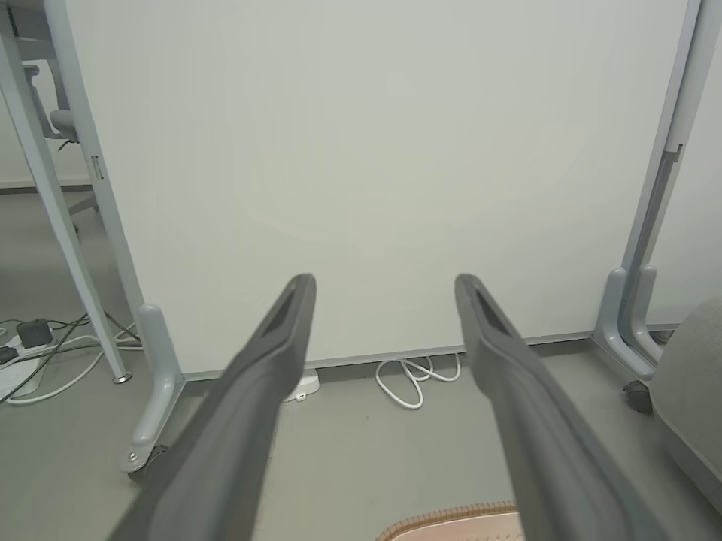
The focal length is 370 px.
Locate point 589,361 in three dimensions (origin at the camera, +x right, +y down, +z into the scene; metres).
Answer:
(0.548, 0.221, 0.833)

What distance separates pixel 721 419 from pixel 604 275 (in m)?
0.370

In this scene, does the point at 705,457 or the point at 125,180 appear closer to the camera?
the point at 705,457

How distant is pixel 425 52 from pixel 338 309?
482 mm

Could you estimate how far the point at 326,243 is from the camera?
0.678 metres

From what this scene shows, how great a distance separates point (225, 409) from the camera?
0.068 m

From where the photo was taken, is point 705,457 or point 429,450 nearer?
point 705,457

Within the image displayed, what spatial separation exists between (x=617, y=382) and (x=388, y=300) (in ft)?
1.814

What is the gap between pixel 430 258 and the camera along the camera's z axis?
70.5 centimetres

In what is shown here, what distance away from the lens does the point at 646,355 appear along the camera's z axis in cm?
76.4

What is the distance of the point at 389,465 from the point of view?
64.9cm

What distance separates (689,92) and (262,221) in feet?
2.669

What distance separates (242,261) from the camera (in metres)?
0.684

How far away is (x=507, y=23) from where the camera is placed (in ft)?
1.755

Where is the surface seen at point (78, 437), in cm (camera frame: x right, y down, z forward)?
(-55.2, 32.8, 75.5)

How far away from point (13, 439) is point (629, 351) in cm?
128.9

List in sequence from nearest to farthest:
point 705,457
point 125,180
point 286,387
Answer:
point 286,387 < point 705,457 < point 125,180

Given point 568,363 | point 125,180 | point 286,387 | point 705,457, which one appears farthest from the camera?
point 568,363

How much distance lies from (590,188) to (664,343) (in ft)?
1.595

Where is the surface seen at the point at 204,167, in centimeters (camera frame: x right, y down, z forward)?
(-25.1, -16.7, 60.9)

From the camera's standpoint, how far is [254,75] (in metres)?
0.554

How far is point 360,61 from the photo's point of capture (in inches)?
21.69

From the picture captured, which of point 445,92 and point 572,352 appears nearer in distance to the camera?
point 445,92
